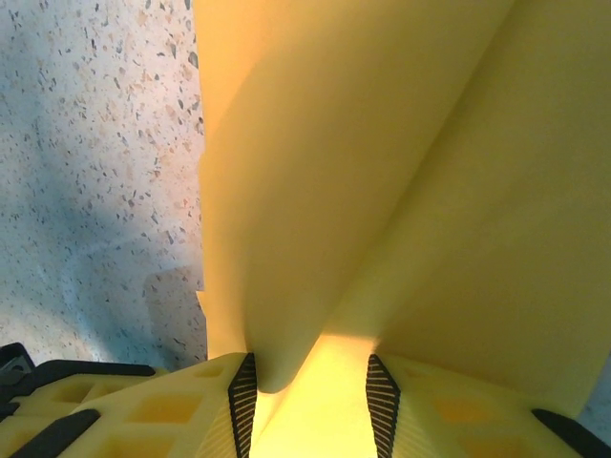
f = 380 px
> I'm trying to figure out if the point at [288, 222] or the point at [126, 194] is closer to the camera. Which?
The point at [288, 222]
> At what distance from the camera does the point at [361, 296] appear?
8.3 cm
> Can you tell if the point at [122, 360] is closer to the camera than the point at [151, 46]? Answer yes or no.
No
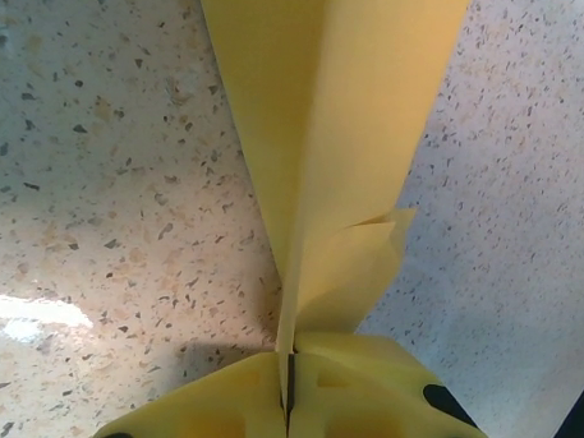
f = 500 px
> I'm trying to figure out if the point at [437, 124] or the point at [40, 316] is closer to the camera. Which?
The point at [40, 316]
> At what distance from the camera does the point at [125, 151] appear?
10.9 cm
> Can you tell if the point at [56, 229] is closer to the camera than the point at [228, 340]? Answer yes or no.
Yes
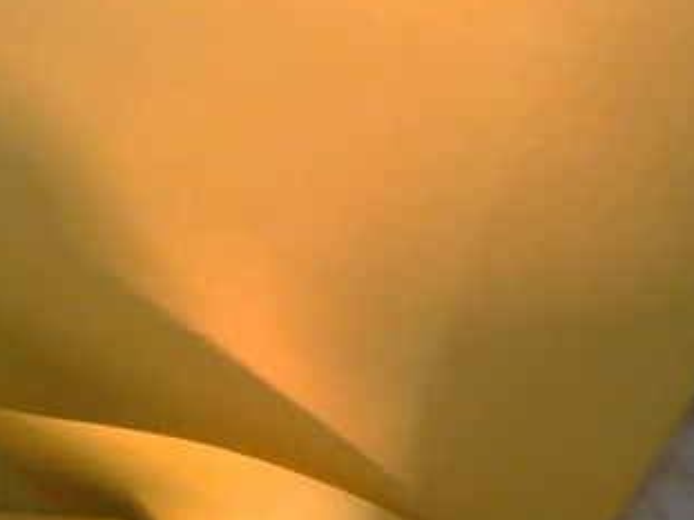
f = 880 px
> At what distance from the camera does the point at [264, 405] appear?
9.0 cm
